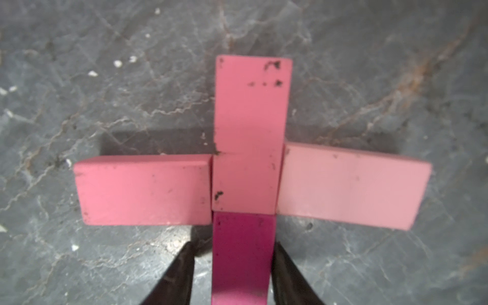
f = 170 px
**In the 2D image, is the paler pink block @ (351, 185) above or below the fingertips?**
above

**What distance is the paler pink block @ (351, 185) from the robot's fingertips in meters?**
0.066

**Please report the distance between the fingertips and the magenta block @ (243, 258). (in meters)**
0.017

